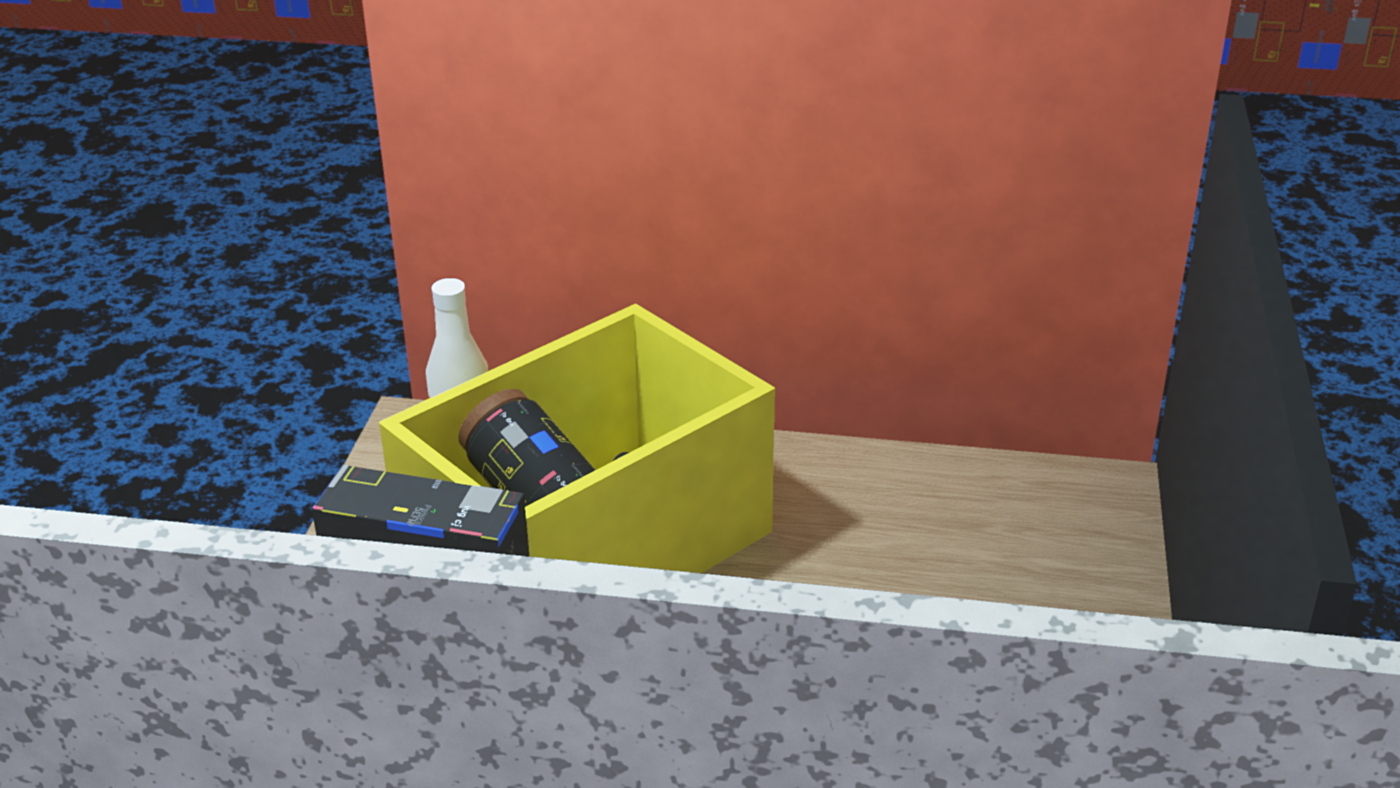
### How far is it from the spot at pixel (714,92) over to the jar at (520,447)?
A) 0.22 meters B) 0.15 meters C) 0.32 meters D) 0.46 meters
D

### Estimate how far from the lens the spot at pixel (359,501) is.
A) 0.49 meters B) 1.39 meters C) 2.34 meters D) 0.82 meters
B

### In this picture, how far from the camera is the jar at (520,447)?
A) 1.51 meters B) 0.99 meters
A

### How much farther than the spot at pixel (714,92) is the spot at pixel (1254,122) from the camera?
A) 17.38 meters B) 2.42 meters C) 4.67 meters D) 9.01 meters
B

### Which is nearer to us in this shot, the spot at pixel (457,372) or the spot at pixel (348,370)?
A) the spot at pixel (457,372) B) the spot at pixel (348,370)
A

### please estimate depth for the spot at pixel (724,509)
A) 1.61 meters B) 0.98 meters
A

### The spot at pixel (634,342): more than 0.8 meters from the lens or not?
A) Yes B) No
A

